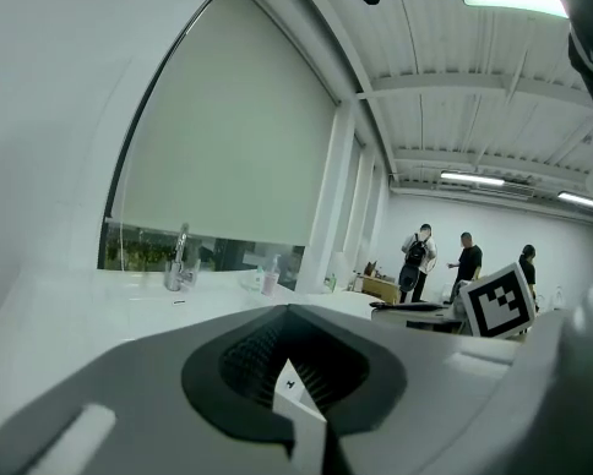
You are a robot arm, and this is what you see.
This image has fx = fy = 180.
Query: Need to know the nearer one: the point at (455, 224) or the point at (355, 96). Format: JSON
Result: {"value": "point at (355, 96)"}
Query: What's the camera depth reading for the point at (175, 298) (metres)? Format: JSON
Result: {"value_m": 0.56}
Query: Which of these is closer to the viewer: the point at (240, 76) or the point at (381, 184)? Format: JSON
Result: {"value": "point at (240, 76)"}
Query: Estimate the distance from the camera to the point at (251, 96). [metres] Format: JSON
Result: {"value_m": 0.88}
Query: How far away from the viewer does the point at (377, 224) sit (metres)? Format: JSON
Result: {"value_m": 3.44}
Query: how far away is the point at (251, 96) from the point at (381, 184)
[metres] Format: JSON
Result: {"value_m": 3.00}
